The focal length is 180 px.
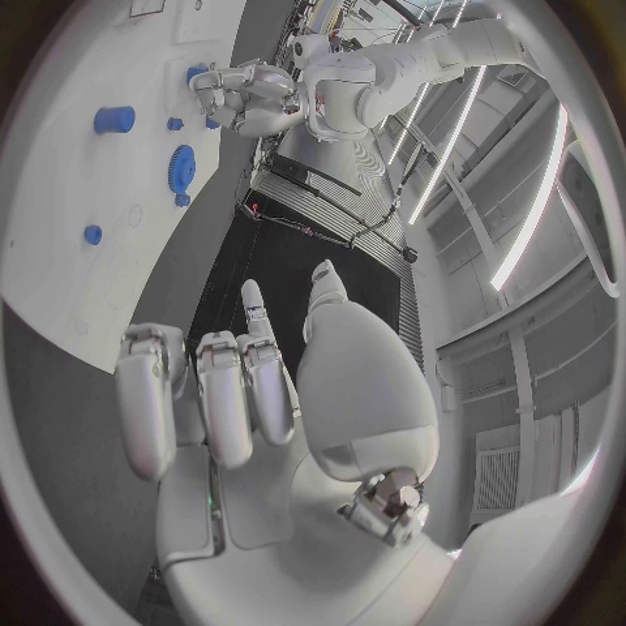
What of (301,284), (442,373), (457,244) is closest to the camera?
(301,284)

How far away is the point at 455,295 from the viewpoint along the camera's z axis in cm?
215.4

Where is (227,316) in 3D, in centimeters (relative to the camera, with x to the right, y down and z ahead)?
(-42.3, 1.6, 87.3)

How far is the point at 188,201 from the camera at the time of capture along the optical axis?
23.0 centimetres

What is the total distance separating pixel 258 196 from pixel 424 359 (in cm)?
197.1

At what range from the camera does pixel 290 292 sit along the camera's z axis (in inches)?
39.15

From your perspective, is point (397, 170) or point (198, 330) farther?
point (397, 170)

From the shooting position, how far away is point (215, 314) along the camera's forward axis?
84.8cm

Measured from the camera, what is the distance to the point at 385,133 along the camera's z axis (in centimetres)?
381.6

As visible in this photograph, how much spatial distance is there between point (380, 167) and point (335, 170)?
3291mm

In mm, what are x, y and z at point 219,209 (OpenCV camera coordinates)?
(-269, -254, 465)

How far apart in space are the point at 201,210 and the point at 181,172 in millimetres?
173

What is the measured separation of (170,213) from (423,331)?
86.62 inches

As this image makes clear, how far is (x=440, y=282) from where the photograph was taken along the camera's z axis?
223.5 centimetres

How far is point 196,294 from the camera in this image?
1.570ft

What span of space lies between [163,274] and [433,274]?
293.0cm

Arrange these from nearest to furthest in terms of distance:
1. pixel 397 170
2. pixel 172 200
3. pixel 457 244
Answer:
pixel 172 200 → pixel 457 244 → pixel 397 170

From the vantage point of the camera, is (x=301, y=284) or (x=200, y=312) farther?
(x=301, y=284)

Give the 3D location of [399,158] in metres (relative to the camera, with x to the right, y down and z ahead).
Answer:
(2.475, -3.318, 3.645)

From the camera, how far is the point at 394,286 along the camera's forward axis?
4.450ft

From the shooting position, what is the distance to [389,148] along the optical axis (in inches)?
141.12

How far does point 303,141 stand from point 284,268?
0.561 metres

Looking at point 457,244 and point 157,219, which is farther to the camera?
point 457,244
